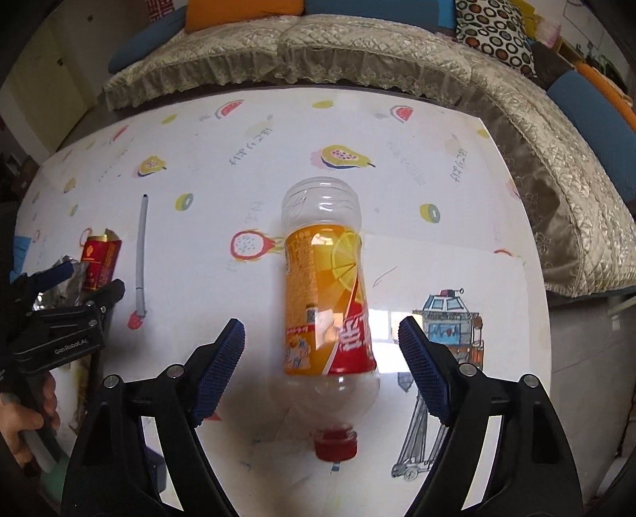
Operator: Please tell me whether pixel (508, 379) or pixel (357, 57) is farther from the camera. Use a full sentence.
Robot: Between pixel (508, 379) and pixel (357, 57), the greater distance from the camera belongs to pixel (357, 57).
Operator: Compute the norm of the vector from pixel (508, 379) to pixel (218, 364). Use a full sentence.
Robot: Between pixel (508, 379) and pixel (218, 364), the distance is 26.9 centimeters.
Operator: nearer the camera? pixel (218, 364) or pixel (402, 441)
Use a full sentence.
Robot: The nearer to the camera, of pixel (218, 364) and pixel (402, 441), is pixel (218, 364).
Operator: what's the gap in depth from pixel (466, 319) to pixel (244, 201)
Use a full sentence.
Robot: The extra depth of pixel (244, 201) over pixel (466, 319) is 5.0 centimeters.
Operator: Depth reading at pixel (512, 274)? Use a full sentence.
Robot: In camera coordinates, pixel (512, 274) has a depth of 22.0 centimeters.
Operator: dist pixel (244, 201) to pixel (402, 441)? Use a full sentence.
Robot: The 3D distance between pixel (244, 201) and pixel (402, 441) comes to 28.7 centimeters.
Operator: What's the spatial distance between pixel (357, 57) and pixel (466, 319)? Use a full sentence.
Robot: Measured point to point, pixel (357, 57) and pixel (466, 319) are 90.8 centimeters apart.
